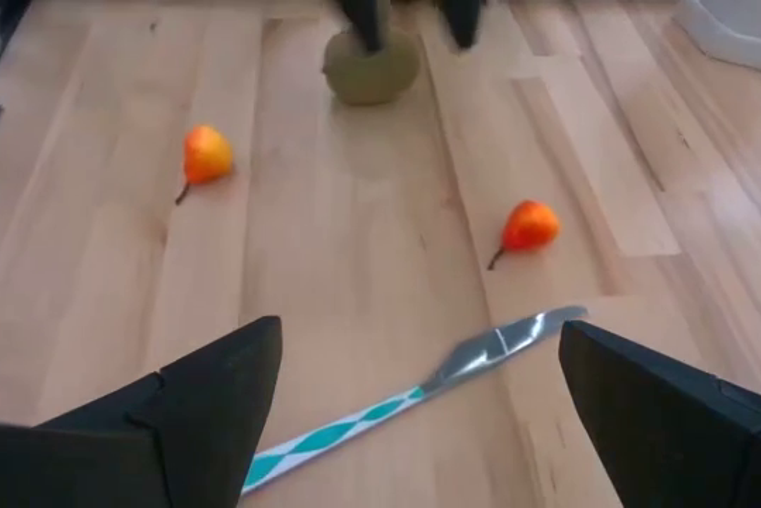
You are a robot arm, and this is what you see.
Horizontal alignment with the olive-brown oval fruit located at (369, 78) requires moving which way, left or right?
The olive-brown oval fruit located at (369, 78)? left.
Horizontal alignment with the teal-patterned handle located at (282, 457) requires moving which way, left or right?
The teal-patterned handle located at (282, 457)? left.
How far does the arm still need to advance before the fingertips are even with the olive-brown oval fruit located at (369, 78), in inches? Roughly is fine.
Approx. 10 inches.
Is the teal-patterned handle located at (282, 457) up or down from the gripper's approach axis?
Shift down.
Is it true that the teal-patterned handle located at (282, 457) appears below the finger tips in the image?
Yes.
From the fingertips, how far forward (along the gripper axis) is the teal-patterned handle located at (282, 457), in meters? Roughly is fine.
0.06 meters ahead.
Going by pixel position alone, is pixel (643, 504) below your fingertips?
Yes.
